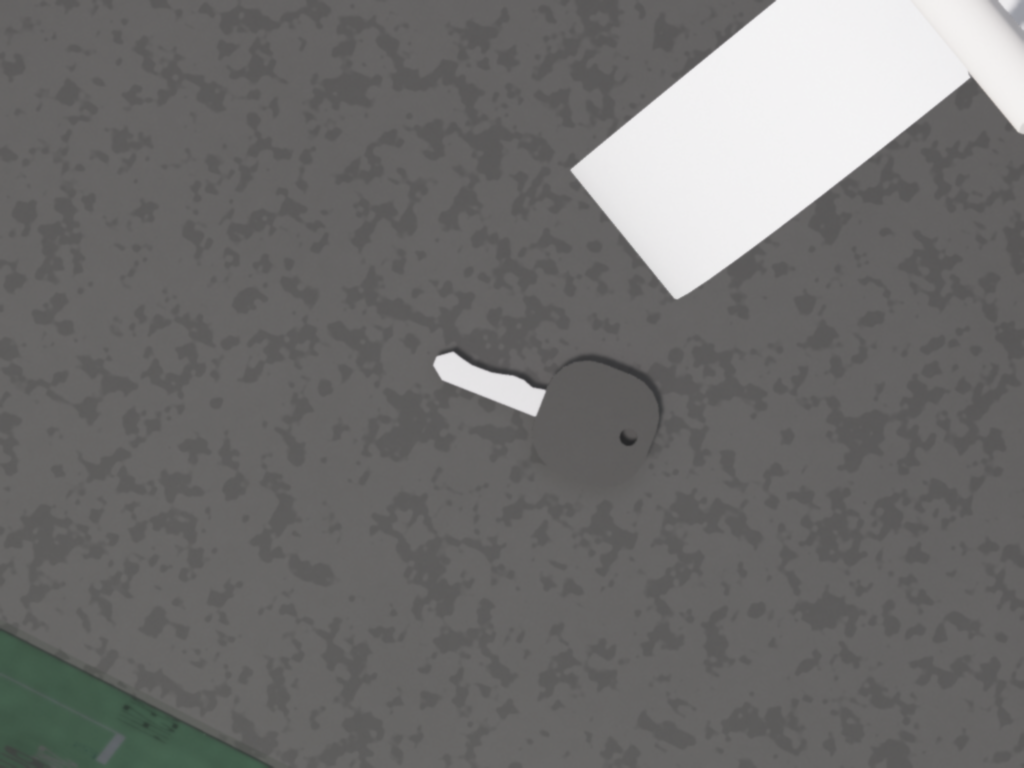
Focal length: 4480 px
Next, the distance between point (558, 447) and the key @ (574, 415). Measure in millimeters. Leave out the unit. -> 8
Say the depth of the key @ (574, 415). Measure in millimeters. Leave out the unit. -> 1004
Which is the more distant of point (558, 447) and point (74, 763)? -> point (74, 763)
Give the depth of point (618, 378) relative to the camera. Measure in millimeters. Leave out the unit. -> 1004
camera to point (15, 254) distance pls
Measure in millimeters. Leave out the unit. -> 1007
